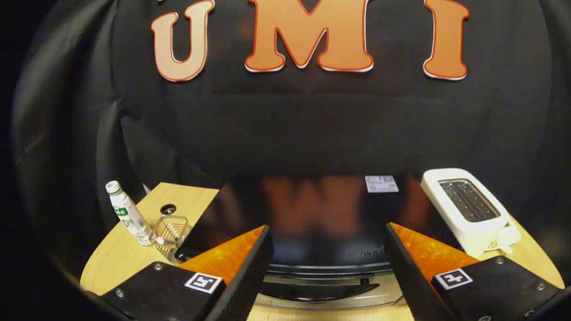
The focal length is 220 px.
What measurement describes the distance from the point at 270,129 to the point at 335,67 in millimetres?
273

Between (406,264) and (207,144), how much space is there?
71.7 cm

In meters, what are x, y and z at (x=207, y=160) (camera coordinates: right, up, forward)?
(-0.277, -0.003, 0.746)

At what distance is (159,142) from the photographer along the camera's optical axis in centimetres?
77.8

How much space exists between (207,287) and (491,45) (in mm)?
873

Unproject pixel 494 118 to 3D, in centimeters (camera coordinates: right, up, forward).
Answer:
(68.4, 14.3, 46.7)

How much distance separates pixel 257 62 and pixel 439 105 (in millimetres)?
545

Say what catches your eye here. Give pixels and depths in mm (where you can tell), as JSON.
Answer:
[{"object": "toaster oven", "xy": [305, 205]}, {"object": "small clear glass", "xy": [171, 232]}, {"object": "white slot toaster", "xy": [469, 205], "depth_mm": 254}, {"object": "curved silvery strip", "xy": [325, 304]}, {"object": "wooden table", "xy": [111, 265]}, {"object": "green label", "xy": [128, 212]}]

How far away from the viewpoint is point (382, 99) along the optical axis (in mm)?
530

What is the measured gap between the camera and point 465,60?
417 mm

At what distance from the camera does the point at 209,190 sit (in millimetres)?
646

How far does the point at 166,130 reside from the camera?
2.435 ft

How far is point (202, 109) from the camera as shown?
0.66m

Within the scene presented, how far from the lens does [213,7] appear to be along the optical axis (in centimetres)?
48.9

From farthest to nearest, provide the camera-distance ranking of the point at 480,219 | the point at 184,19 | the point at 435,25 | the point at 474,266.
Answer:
the point at 184,19 → the point at 435,25 → the point at 480,219 → the point at 474,266

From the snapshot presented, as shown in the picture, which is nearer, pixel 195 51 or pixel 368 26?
pixel 368 26

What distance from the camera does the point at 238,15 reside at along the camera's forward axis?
1.618 ft

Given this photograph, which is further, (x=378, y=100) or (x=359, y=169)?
(x=359, y=169)
